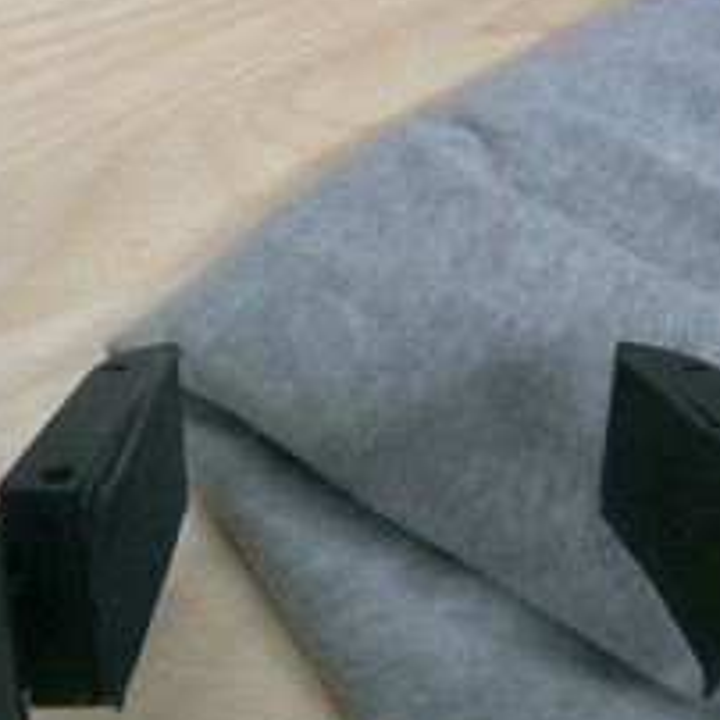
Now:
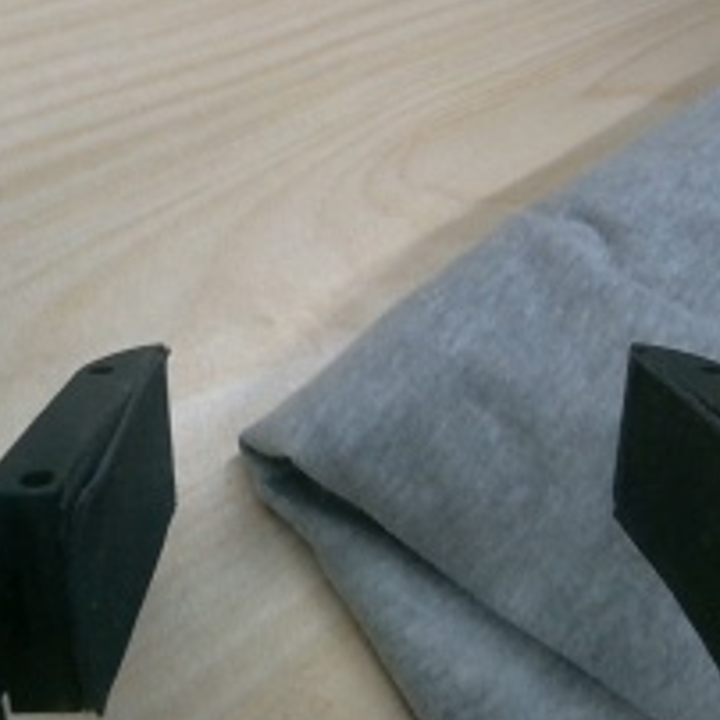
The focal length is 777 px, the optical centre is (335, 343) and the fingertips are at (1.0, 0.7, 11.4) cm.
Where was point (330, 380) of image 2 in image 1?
[192, 284]
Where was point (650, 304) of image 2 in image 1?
[519, 202]
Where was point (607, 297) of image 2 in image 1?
[477, 195]
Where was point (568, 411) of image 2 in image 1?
[430, 296]
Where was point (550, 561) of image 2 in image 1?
[420, 448]
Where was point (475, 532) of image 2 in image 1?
[339, 422]
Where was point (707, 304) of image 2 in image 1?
[589, 208]
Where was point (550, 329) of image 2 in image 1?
[418, 225]
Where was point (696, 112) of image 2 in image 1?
[591, 27]
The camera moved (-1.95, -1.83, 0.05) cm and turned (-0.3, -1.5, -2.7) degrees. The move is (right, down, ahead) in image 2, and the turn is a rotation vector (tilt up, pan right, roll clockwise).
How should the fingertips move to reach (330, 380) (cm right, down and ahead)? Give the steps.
In image 1: (192, 284)
Lens distortion: small
Without the rotation = (192, 284) rotated by (0.3, 1.5, 2.7) degrees = (216, 274)
Shift in x = 216 - 330 = -114 px
Pixels from centre = 216 - 335 = -119 px
Depth = (focal length * move right - pixels from centre * move ahead) / shift = (777 * (-1.95) - (-119) * 0.05) / (-114) = (-1515.15 - (-5.95)) / (-114) = -1509.2 / (-114) = 13.2 cm
Right of the camera = (x - centre x) * depth / focal length = (330 - 335) * 13.2 / 777 = -0.1 cm
Down from the camera = (y - centre y) * depth / focal length = (380 - 343) * 13.2 / 777 = 0.6 cm
From the fingertips = (right, down, depth) - fingertips = (-0.1, 0.6, 13.2) - (1.0, 0.7, 11.4) = (-1.1, -0.1, 1.8) cm
Would the fingertips close on that exact spot? no
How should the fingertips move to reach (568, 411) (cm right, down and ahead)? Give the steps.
In image 1: (430, 296)
Lens distortion: small
Without the rotation = (430, 296) rotated by (0.3, 1.5, 2.7) degrees = (453, 297)
Shift in x = 453 - 568 = -115 px
Pixels from centre = 453 - 335 = 118 px
Depth = (focal length * move right - pixels from centre * move ahead) / shift = (777 * (-1.95) - 118 * 0.05) / (-115) = (-1515.15 - 5.9) / (-115) = -1521.05 / (-115) = 13.2 cm
Right of the camera = (x - centre x) * depth / focal length = (568 - 335) * 13.2 / 777 = 4.0 cm
Down from the camera = (y - centre y) * depth / focal length = (411 - 343) * 13.2 / 777 = 1.2 cm
From the fingertips = (right, down, depth) - fingertips = (4.0, 1.2, 13.2) - (1.0, 0.7, 11.4) = (3.0, 0.5, 1.8) cm
Would the fingertips close on that exact spot? no
